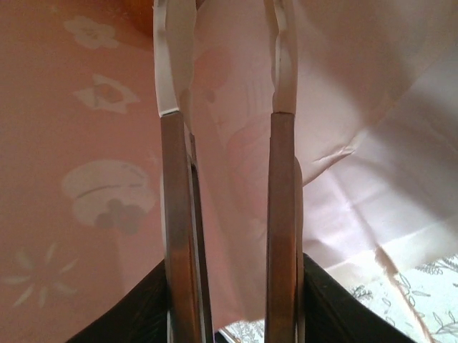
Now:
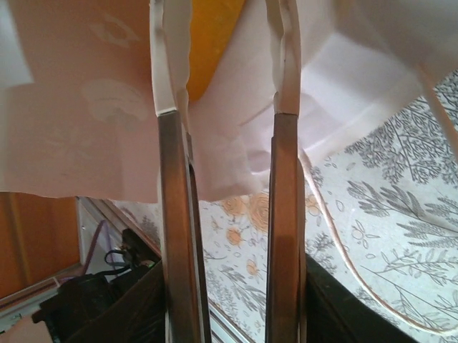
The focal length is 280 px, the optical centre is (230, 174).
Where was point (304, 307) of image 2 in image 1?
on the gripper
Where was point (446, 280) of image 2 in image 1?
out of view
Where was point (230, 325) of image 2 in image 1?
out of view
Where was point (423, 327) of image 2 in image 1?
out of view
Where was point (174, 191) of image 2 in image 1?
moved
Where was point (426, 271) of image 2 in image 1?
out of view
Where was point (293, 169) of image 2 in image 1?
moved
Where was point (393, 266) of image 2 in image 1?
[449, 330]
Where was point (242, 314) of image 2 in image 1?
out of view
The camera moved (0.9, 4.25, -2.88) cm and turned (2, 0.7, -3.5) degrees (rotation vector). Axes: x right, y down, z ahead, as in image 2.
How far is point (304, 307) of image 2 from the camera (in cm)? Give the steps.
Same point in image 1: it moves with the camera, so can't triangulate
Depth ≈ 7.5 cm
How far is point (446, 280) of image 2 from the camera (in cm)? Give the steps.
Same point in image 1: out of view, so can't triangulate
Depth ≈ 17.2 cm
